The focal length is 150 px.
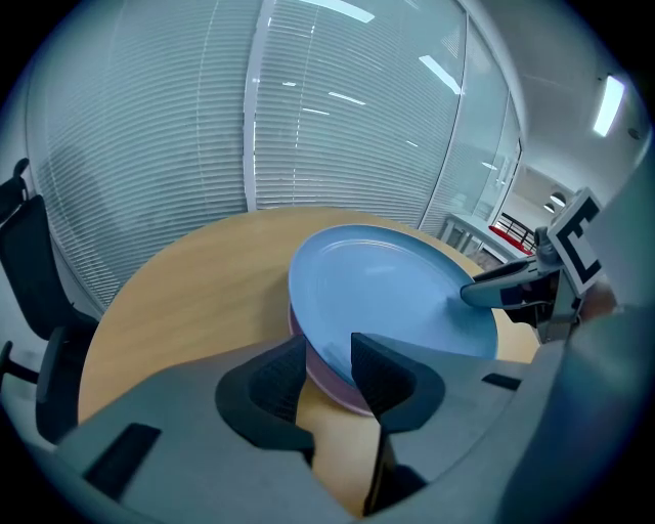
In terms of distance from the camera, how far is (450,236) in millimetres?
1522

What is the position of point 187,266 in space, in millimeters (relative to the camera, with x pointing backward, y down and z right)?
(-255, 12, -292)

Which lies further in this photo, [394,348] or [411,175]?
[411,175]

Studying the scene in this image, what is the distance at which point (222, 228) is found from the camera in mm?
394

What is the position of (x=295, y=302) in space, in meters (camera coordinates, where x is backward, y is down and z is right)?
(-0.127, 0.035, -0.028)

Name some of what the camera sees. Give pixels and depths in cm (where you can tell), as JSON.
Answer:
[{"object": "blue plate", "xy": [388, 288], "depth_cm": 17.4}, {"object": "pink plate", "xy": [328, 381]}]

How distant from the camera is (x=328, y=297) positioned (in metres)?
0.148

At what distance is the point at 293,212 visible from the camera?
54.5 cm

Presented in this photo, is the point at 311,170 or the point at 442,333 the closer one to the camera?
the point at 442,333

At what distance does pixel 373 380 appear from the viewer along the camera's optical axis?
2.71 inches

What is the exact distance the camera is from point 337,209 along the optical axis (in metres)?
0.647

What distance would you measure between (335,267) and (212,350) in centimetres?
18.8

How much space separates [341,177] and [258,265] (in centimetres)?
55.2

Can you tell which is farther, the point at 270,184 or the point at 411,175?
the point at 411,175

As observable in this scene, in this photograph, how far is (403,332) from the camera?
14.1 centimetres

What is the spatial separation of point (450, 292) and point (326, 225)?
386 mm

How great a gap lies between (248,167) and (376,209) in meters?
0.662

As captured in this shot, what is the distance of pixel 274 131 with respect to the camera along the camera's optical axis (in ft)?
1.418
